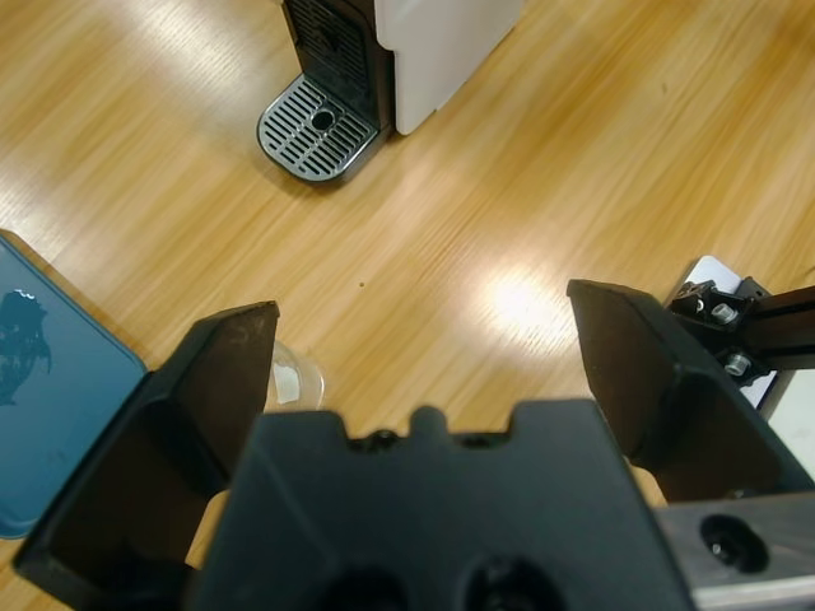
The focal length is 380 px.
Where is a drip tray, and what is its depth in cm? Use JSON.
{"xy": [310, 133], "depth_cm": 31.2}
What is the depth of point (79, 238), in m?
0.314
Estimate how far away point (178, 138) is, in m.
0.330
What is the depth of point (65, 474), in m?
0.287
